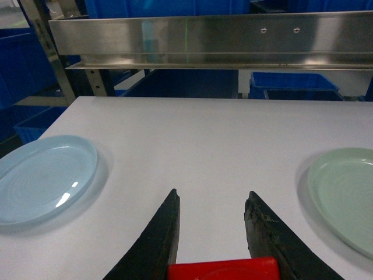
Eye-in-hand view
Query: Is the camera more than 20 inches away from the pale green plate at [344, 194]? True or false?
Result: False
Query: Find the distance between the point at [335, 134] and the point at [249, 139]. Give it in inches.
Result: 6.5
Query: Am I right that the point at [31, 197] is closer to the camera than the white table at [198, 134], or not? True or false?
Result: True
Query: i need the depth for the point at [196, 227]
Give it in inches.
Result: 12.3
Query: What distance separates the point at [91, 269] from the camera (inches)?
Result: 11.0
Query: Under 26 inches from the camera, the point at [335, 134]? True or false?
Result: True
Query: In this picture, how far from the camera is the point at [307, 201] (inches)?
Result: 13.0
